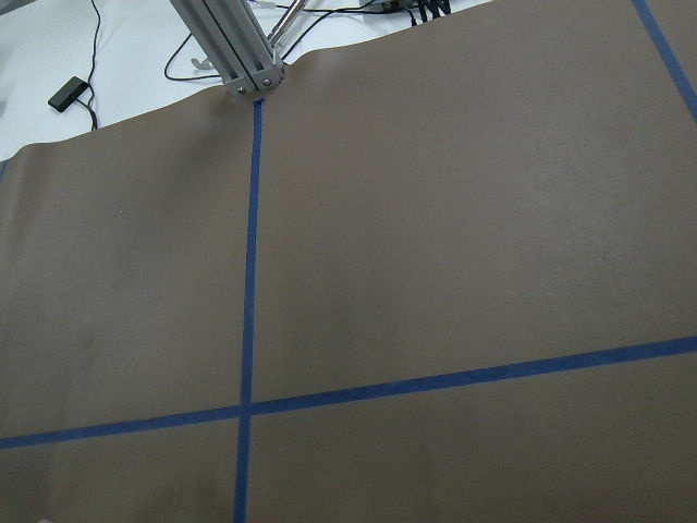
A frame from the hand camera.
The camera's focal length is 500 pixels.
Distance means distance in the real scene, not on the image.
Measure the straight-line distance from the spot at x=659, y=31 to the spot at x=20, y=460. 0.704 meters
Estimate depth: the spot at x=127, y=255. 0.539 meters
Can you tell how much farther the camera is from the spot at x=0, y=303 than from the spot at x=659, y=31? 0.117 meters
